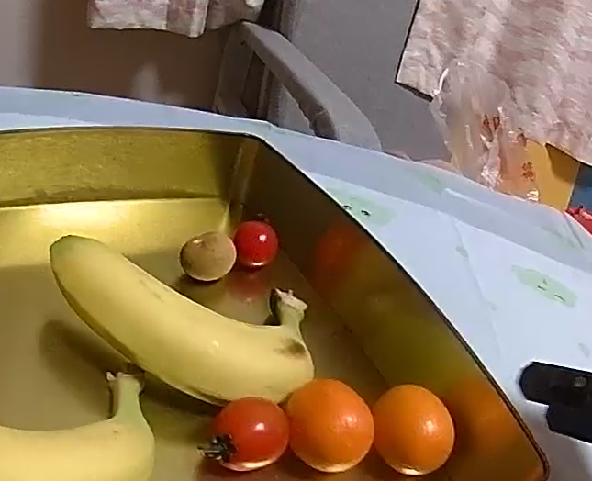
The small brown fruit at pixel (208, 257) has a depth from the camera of 11.7 in.
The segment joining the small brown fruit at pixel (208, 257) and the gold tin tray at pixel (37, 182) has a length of 4.6 in.
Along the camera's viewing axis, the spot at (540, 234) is 21.7 in out.
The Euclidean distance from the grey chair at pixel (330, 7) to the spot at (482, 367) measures 36.4 in.
